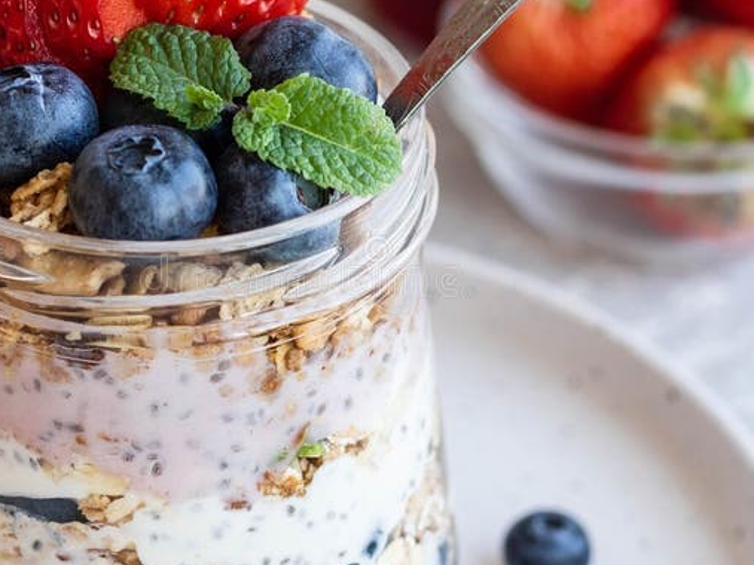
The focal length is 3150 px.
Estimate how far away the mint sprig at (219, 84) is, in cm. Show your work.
Endpoints: (118, 44), (401, 168)
True size ≈ 4.1 cm
Size in pixels = √((401 − 118)² + (168 − 44)²) = 309 px
Distance from the camera = focal length × true size ÷ size in pixels = 3150 × 4.1 ÷ 309 = 41.8 cm
